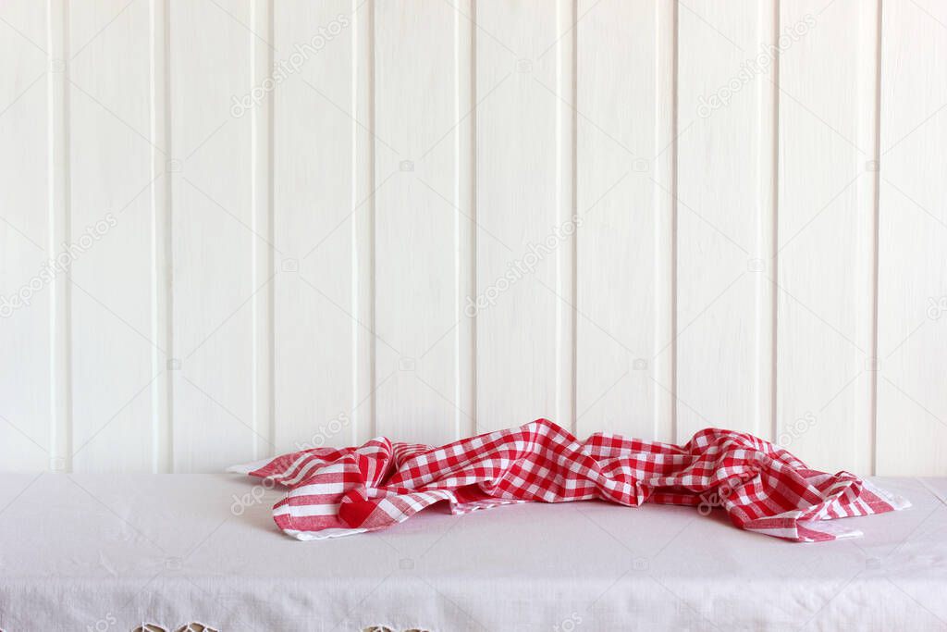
I want to know how far the red and white checkered cloth is from the camera. Use mm.
Answer: Approx. 901 millimetres
